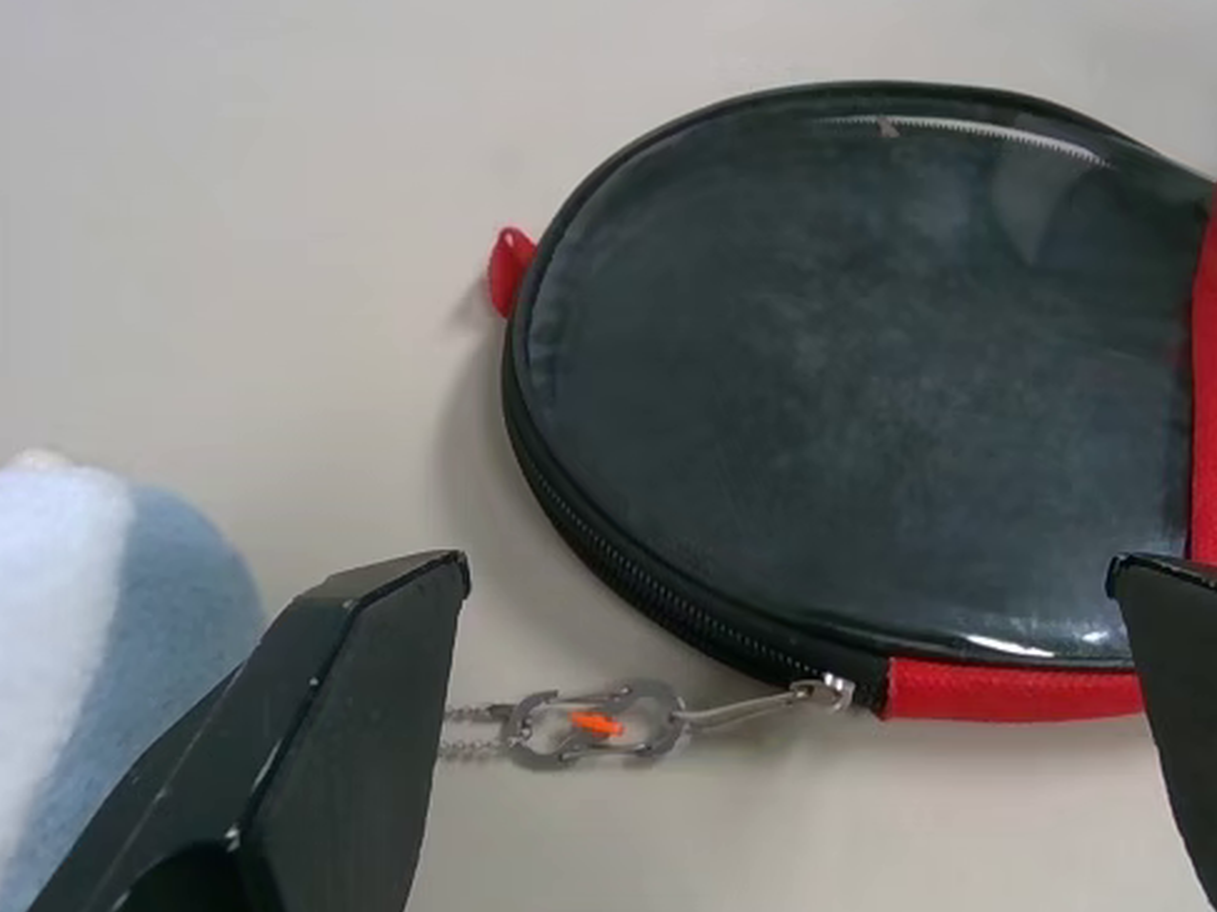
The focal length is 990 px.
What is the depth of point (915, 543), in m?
0.188
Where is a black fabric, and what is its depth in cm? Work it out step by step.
Pixel: (858, 361)
Edge pixels: (517, 345), (1187, 394)
Size in pixels = sqrt((1187 - 517)^2 + (394 - 345)^2) = 672 px
Real size ≈ 14.5 cm
Distance = focal length * real size / size in pixels = 990 * 14.5 / 672 = 21.4 cm
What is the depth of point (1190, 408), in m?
0.209
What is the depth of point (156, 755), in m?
0.064
